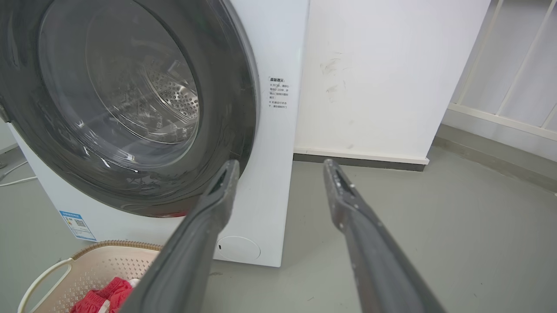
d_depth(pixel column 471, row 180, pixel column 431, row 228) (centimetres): 25
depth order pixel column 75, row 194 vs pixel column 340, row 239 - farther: pixel column 340, row 239
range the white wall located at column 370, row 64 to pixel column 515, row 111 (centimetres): 90
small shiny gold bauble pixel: Can't see any small shiny gold bauble
